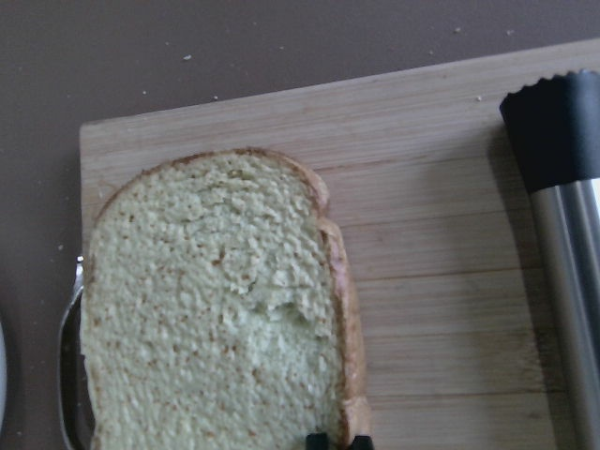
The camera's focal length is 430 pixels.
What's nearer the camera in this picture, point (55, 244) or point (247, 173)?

point (247, 173)

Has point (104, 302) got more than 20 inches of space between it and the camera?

no

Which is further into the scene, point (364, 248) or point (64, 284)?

point (64, 284)

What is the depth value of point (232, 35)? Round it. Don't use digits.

nine inches

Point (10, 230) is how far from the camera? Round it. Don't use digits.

nine inches

